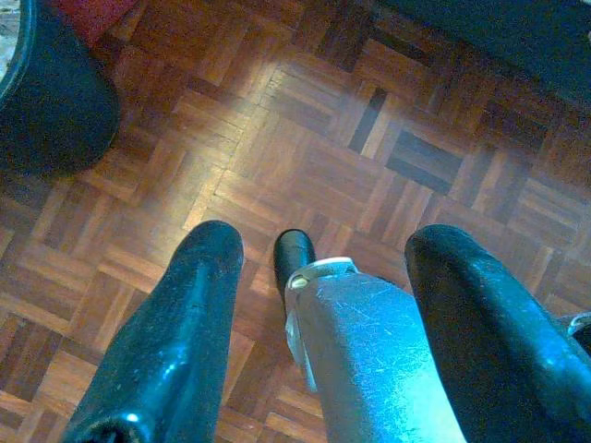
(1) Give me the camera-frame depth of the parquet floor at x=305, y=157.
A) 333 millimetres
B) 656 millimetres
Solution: B
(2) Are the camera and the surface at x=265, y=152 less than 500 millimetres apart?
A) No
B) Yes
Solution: A
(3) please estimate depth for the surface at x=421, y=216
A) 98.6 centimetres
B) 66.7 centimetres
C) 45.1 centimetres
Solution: B
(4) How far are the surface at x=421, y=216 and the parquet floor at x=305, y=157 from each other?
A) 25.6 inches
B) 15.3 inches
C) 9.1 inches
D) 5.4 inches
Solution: C
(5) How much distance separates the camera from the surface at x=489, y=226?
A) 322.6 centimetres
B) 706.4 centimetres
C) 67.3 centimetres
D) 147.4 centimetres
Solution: C
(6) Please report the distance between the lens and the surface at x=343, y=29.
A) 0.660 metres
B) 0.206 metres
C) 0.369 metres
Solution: A
